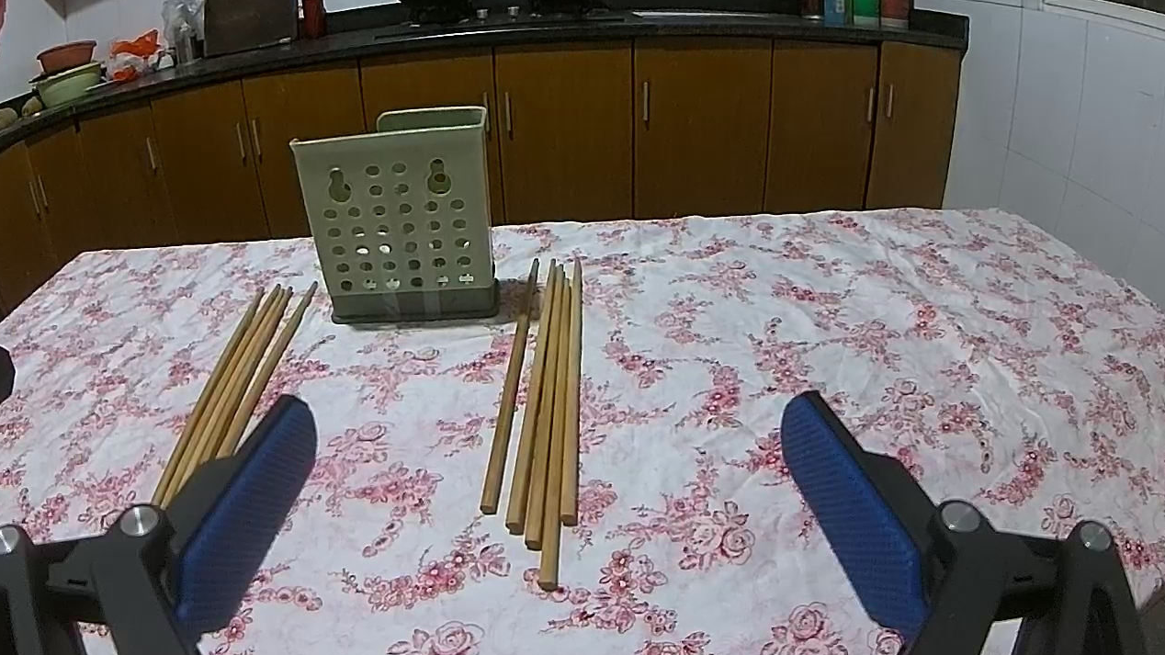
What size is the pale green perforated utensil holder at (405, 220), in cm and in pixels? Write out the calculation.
Actual size ≈ 15.5 cm
Opposite edges: (387, 114), (402, 320)
Apparent size = sqrt((402 - 387)^2 + (320 - 114)^2) = 207 px
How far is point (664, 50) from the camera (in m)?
1.469
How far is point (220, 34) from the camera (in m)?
1.816
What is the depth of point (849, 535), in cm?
7.5
